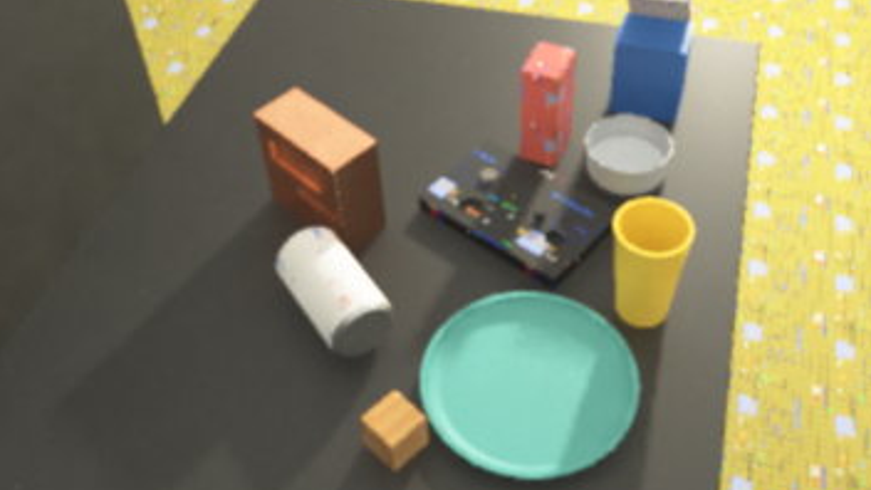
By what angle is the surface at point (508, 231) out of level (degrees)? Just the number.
1

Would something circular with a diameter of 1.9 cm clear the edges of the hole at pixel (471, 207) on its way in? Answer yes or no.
yes

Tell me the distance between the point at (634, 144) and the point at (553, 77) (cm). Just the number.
15.5

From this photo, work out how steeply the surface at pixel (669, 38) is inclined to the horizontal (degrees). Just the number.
2

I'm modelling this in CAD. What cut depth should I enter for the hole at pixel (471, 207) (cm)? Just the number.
0.5

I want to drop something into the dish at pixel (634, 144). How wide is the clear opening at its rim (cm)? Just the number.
9.0

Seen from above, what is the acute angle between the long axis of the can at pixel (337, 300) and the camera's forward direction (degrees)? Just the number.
30

